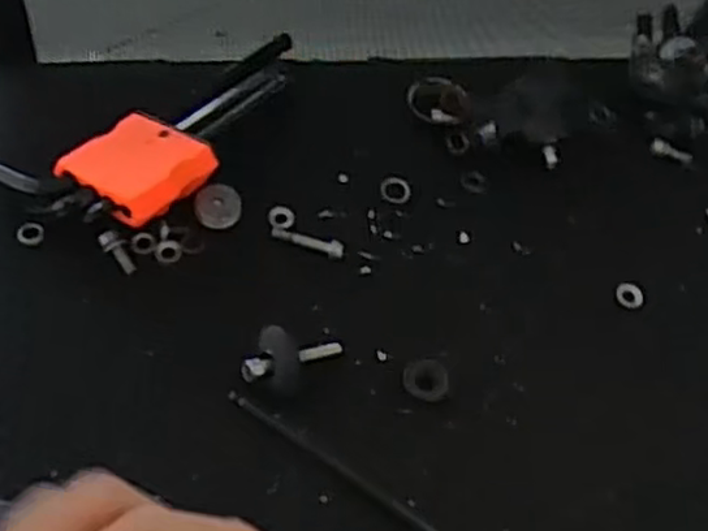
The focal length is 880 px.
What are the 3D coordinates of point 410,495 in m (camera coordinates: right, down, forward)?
(0.022, 0.091, 0.348)

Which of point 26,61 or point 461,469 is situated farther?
point 26,61

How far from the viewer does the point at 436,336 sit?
38.6cm

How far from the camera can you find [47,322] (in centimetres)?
36.2

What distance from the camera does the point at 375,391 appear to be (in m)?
0.369

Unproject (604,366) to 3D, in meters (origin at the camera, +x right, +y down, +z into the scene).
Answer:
(0.109, 0.044, 0.387)

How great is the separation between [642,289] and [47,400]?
0.863 feet

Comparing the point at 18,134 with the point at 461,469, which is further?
the point at 18,134

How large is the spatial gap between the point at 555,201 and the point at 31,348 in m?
0.249

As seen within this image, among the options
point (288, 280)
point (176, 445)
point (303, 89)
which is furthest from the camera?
point (303, 89)

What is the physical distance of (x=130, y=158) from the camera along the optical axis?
38.0 centimetres

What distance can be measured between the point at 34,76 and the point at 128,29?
19.08 inches

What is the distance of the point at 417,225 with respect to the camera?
0.417 metres

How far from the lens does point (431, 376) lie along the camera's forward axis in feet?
1.212

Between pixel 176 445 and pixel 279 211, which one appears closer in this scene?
pixel 176 445

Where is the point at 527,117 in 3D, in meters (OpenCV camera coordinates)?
(0.085, -0.072, 0.435)

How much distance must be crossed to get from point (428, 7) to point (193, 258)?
0.794 metres

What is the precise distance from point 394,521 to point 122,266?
0.516ft

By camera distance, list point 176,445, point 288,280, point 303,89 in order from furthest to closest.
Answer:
1. point 303,89
2. point 288,280
3. point 176,445

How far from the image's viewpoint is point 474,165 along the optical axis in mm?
435

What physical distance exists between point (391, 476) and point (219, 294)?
107mm

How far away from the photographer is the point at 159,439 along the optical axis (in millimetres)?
340

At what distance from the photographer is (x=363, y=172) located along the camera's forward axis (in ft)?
1.409
